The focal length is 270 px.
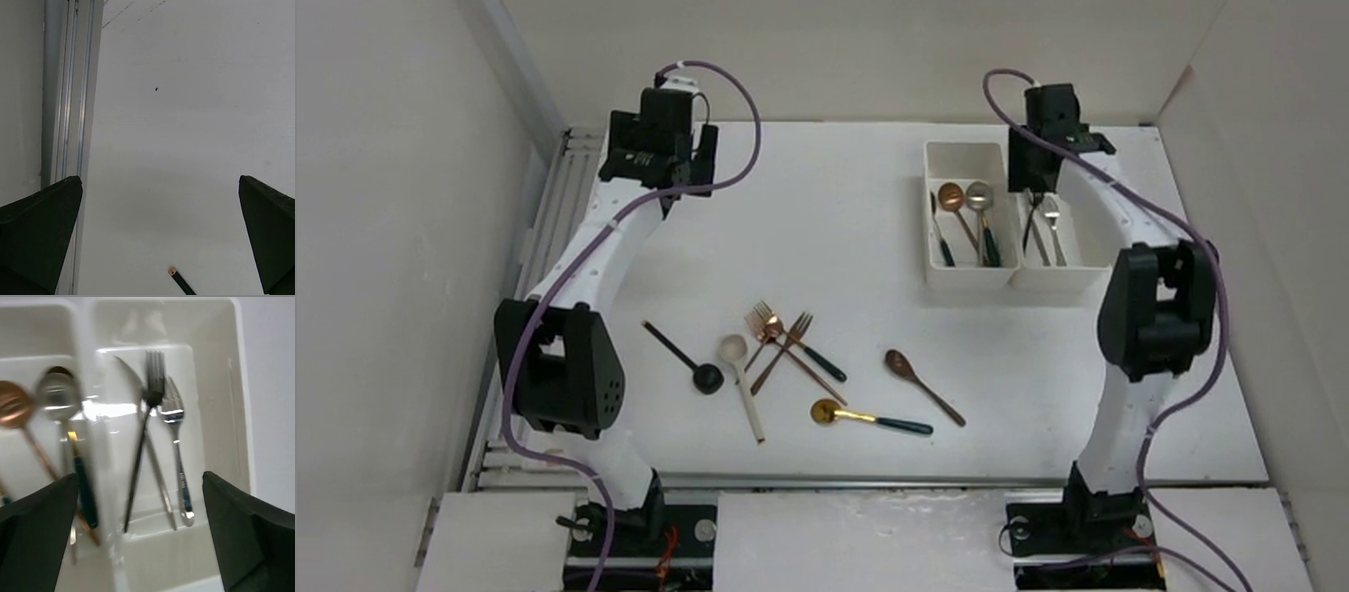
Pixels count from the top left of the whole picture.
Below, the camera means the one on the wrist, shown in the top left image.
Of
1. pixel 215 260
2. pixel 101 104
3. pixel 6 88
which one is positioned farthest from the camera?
pixel 6 88

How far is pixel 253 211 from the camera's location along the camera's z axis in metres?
0.117

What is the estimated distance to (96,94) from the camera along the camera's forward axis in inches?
15.67

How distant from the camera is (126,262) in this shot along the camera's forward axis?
1.228 feet

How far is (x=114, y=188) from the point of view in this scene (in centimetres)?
38.4

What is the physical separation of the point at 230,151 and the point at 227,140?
1.3 centimetres

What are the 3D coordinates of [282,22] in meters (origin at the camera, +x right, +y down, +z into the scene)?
(0.155, -0.145, 0.295)

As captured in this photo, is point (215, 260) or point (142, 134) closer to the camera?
point (215, 260)

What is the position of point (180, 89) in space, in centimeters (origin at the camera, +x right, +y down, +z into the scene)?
(4.3, -7.5, 34.5)

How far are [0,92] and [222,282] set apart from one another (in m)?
0.414

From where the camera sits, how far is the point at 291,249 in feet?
0.264

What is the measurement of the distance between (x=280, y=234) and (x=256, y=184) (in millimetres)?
33

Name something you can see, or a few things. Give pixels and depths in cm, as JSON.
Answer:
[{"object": "dark handle", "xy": [187, 292], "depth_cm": 33.4}, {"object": "metal rail", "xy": [75, 88], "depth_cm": 43.2}]

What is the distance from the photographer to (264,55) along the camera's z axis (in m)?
0.303

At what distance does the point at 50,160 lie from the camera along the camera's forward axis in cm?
49.1

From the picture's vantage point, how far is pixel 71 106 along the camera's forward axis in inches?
17.16

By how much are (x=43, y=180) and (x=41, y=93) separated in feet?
0.517

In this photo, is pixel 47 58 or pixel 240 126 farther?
pixel 47 58
